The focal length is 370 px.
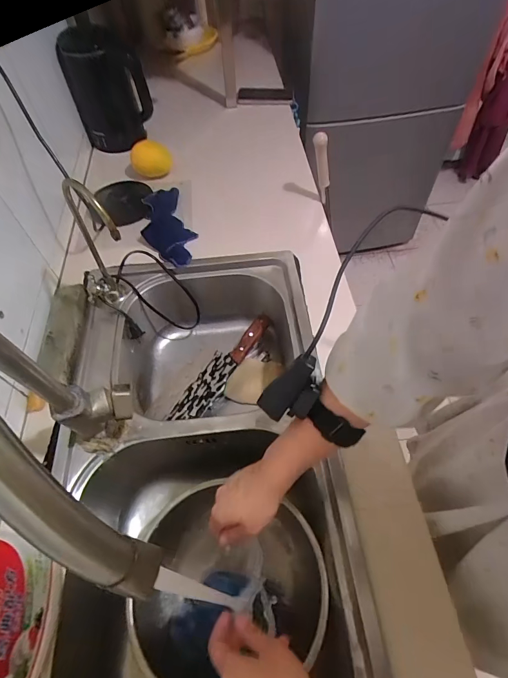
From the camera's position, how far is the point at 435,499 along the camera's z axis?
51.8cm

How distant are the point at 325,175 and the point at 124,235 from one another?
16.61 inches

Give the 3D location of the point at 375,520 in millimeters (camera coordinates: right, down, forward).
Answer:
(160, 239, 482)

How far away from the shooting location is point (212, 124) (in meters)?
1.111

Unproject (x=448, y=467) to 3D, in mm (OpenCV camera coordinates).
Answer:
(272, 180, 512)

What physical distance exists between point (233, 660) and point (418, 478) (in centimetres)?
39.6

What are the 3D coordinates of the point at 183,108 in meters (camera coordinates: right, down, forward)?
(-0.208, -0.678, 1.078)

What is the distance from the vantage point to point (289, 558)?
0.588 m

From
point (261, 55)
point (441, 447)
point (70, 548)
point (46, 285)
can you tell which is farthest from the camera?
point (261, 55)

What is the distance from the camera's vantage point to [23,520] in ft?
0.495

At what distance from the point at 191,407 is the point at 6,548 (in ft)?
1.193

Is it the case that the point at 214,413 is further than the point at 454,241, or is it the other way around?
the point at 214,413

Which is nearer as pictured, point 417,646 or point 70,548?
point 70,548

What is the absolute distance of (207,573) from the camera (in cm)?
58.1

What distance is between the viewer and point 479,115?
1550 millimetres

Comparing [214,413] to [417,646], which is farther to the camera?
[214,413]

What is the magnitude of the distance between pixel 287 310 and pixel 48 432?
0.431 metres

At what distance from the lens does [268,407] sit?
0.371 metres

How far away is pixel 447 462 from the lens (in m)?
0.519

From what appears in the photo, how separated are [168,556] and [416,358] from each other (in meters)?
0.510

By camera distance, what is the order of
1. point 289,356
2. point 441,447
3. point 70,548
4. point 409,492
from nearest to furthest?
point 70,548
point 409,492
point 441,447
point 289,356

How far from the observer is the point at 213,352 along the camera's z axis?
743 mm

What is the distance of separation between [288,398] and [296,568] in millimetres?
375
